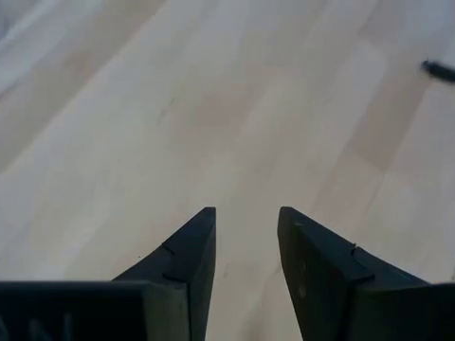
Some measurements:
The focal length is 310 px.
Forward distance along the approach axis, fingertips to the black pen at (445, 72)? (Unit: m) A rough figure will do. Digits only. 0.26
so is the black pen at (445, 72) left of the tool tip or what No.
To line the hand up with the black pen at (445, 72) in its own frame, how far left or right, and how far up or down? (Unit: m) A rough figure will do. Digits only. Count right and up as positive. 0.24, 0.05
